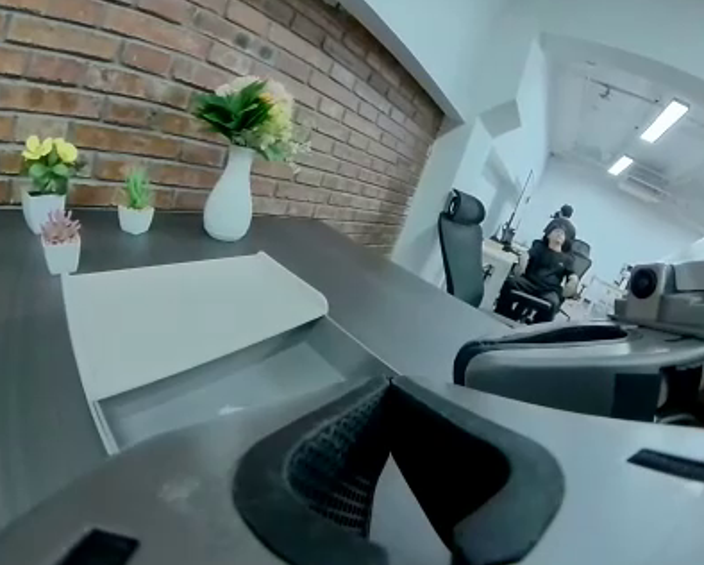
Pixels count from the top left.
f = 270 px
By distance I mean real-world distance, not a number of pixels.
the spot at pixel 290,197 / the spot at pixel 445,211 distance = 28.8 inches
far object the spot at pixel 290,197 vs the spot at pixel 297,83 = the spot at pixel 290,197
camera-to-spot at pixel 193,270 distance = 11.1 inches
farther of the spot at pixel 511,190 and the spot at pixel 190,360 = the spot at pixel 511,190
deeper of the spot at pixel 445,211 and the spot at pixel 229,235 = the spot at pixel 445,211
